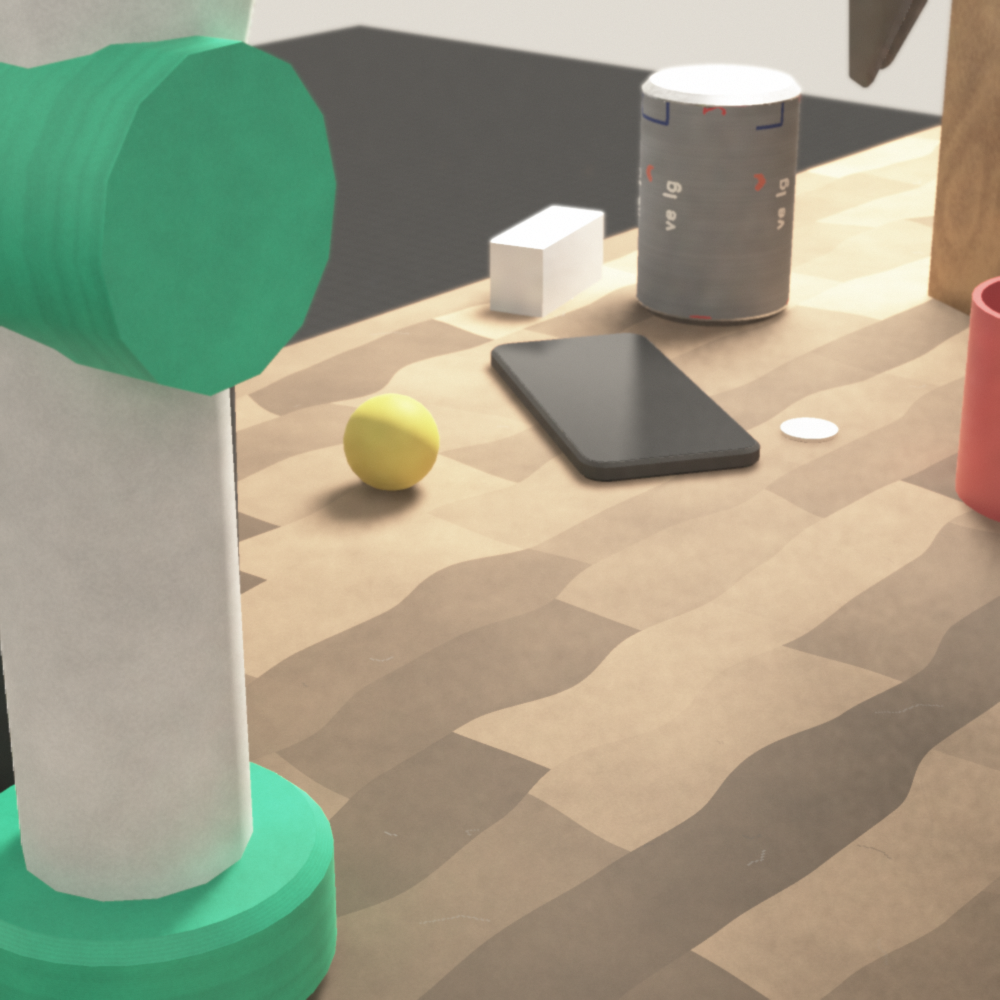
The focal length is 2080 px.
Between the ball at x=391, y=442 and the can at x=717, y=194, which is at greater depth? the can
what depth is the coin at x=809, y=430 at
Report lengths in cm. Don't use digits. eighty-five centimetres
Please report the distance between the lens and the phone at x=622, y=408. Report lengths in cm. Don't use digits. eighty-six centimetres
